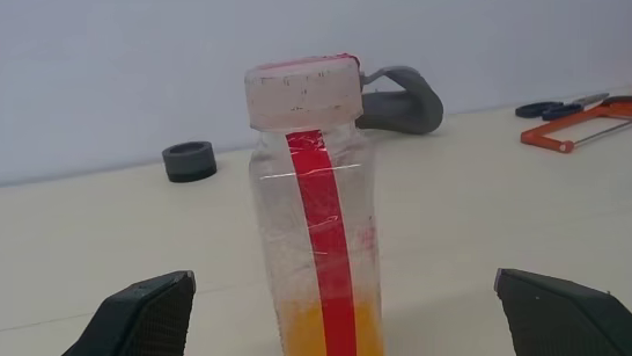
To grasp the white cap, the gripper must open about 20mm.
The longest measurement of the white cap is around 36mm.
